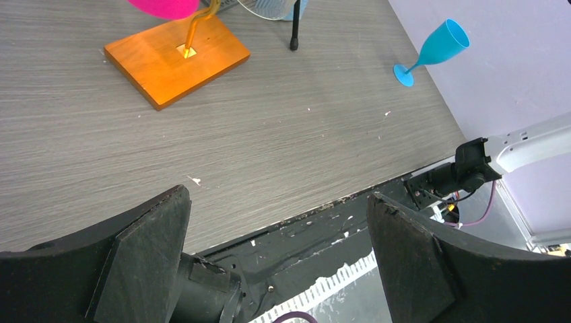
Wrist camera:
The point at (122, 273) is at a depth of 9 cm.
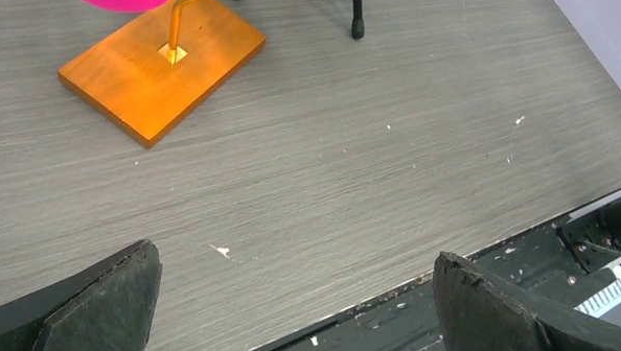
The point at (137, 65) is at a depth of 50 cm.
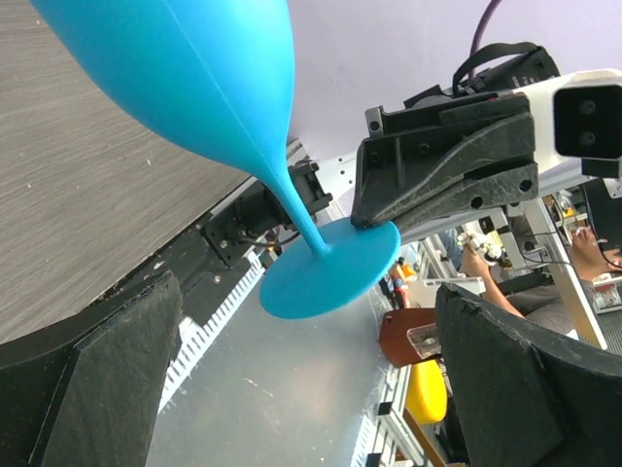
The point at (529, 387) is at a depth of 8 cm.
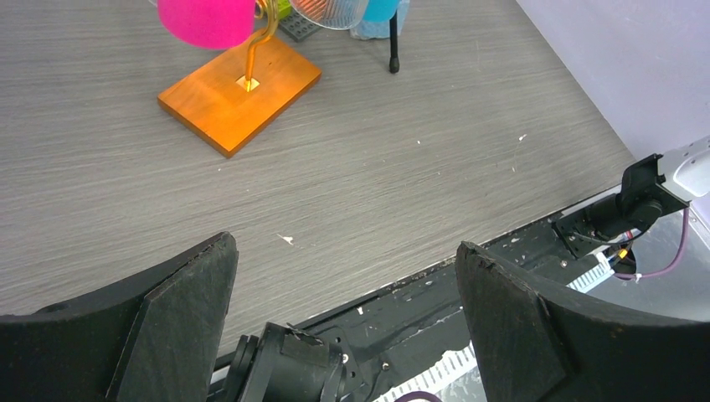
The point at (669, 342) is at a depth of 5 cm.
